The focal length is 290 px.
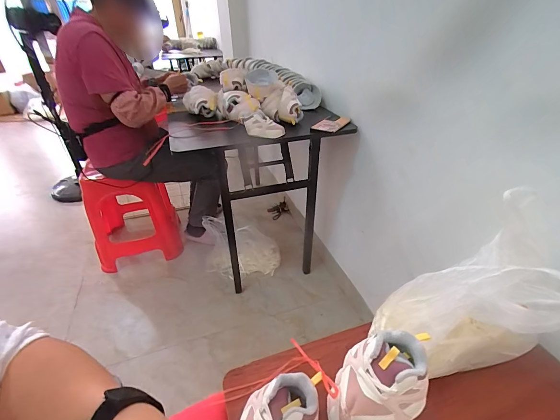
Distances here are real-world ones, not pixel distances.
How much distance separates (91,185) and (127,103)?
1.462 feet

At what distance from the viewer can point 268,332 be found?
3.895 feet

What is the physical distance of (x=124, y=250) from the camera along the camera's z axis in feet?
4.809

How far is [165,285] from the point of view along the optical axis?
55.71 inches

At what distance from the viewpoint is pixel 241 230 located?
1358 mm

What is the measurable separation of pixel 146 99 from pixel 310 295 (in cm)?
104.5

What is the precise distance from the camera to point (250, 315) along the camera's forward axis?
1.247 metres

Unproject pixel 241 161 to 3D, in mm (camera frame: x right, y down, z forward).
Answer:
(-145, -185, 1114)

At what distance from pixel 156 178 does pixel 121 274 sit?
1.774ft

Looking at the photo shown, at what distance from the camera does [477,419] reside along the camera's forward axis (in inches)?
17.79

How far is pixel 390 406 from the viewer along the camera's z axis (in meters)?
0.373

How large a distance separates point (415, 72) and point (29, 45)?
2155mm

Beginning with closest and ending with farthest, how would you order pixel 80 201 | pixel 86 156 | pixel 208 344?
pixel 208 344 < pixel 86 156 < pixel 80 201

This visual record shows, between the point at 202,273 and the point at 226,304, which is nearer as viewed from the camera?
the point at 226,304

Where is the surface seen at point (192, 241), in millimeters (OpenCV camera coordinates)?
(-495, 177, 1648)

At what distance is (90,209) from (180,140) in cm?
77.7

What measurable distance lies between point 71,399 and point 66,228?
1.929 meters

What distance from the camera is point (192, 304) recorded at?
1315 millimetres

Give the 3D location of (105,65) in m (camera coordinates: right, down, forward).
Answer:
(-0.620, -0.511, 1.039)

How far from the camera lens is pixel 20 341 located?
0.284 m

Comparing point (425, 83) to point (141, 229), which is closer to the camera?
point (425, 83)

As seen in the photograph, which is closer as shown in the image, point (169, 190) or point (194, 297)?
point (194, 297)

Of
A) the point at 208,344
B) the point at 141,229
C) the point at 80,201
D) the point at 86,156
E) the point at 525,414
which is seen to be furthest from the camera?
the point at 80,201
